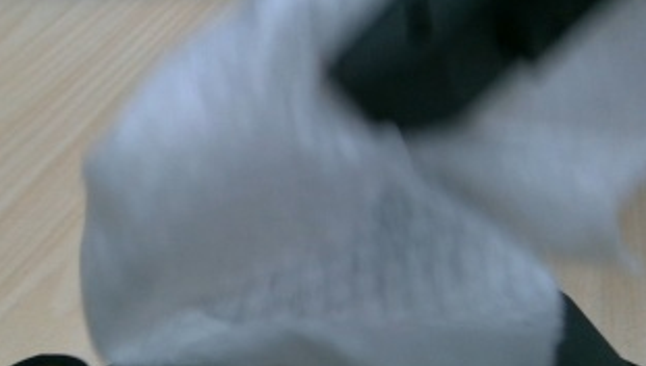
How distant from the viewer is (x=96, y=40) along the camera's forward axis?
8.08 inches

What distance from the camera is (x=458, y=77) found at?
0.047 metres

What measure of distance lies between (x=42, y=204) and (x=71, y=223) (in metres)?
0.015

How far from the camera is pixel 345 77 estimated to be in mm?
46

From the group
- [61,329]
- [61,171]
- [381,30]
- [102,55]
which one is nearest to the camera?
[381,30]

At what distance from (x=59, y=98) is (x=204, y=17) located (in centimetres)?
7.8

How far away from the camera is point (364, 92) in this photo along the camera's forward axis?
0.047 metres

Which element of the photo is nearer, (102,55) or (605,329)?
(605,329)

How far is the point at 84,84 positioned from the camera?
0.186 metres

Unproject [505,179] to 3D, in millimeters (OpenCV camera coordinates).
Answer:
(25, 0, 62)

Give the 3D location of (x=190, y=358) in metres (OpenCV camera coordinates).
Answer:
(-0.019, 0.025, 0.064)

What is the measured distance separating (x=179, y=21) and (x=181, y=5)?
0.015 m

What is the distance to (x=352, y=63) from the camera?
4.4 cm

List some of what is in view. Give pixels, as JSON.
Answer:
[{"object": "wipe", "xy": [312, 256]}]

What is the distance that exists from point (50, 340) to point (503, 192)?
0.398ft

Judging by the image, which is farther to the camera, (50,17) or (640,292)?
(50,17)

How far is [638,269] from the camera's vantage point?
13.5 cm

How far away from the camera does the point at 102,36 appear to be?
20.7 centimetres
